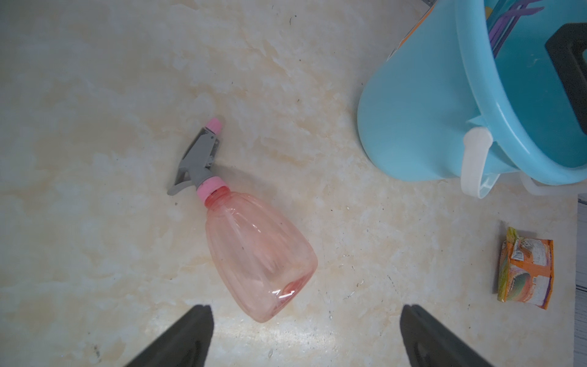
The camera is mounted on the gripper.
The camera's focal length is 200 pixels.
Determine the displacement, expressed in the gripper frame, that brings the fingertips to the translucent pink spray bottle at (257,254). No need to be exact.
left: 0.04 m, down: 0.04 m and forward: 0.07 m

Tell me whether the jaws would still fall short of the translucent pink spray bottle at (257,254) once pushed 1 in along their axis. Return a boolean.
true

